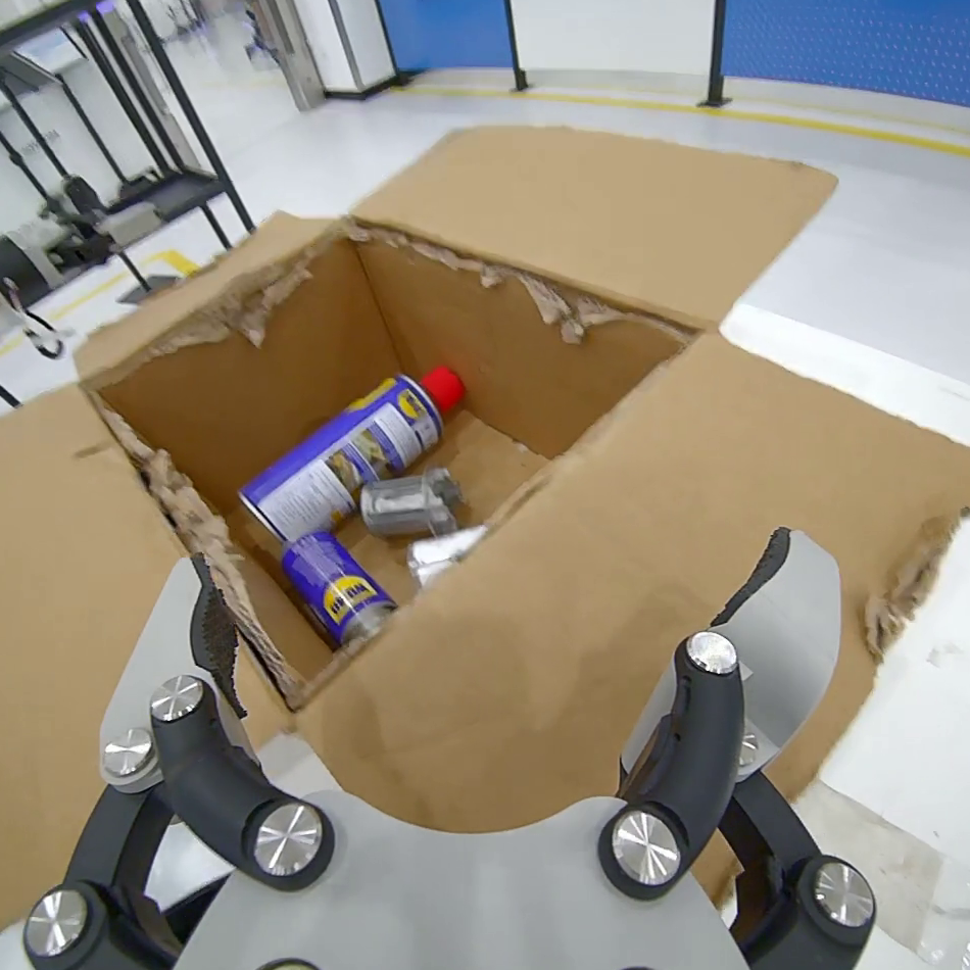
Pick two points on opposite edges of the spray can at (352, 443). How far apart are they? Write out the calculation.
Actual span ≈ 5.8 cm
Opposite edges: (334, 419), (380, 478)
Span in the image = √((380 − 334)² + (478 − 419)²) = 75 px
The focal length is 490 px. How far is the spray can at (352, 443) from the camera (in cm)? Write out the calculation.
Distance from the camera = focal length × actual span / span in the image = 490 × 5.8 / 75 = 37.9 cm
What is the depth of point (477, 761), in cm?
14.9
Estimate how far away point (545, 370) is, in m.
0.321
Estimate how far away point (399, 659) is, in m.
0.168
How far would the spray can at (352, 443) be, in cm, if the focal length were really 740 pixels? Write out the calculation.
Distance from the camera = focal length × actual span / span in the image = 740 × 5.8 / 75 = 57.2 cm
